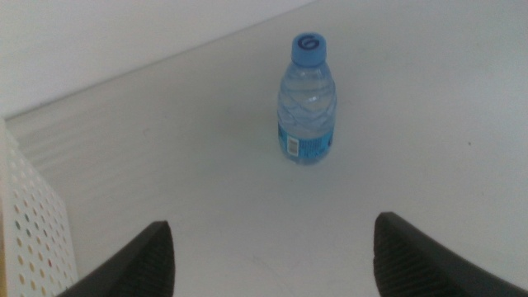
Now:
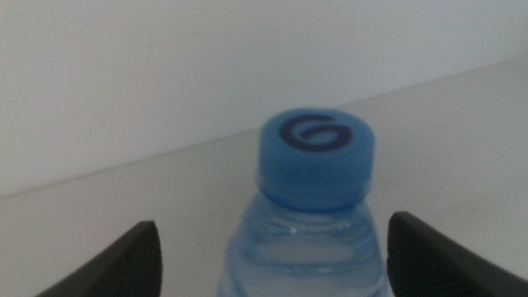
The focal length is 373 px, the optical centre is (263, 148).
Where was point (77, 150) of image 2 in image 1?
[187, 39]
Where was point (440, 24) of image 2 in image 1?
out of view
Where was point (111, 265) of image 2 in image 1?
on the gripper
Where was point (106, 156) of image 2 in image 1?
[202, 41]
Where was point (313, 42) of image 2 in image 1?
out of view
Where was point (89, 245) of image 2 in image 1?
[209, 92]
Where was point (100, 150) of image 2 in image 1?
[199, 38]
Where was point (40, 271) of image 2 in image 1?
[189, 105]
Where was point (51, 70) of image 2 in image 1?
out of view
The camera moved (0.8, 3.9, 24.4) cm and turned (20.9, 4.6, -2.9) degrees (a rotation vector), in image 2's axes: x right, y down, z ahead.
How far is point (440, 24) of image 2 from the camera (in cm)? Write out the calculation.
In image 1: out of view, so can't triangulate
Depth by eye ≈ 47.0 cm
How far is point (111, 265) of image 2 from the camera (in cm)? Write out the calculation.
In image 1: it moves with the camera, so can't triangulate
Depth by eye ≈ 8.8 cm
